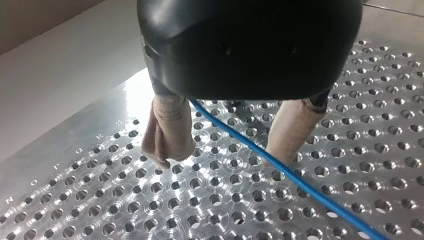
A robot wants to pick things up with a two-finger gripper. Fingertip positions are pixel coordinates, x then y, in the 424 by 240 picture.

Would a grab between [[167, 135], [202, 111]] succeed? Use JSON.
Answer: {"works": false, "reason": "slips"}

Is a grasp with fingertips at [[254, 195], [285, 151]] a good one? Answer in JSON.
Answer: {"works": true}

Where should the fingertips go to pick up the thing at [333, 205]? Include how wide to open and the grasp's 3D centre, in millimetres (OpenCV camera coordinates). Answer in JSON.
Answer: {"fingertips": [[243, 182], [277, 146]], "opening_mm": 35, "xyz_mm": [29, 22, 194]}

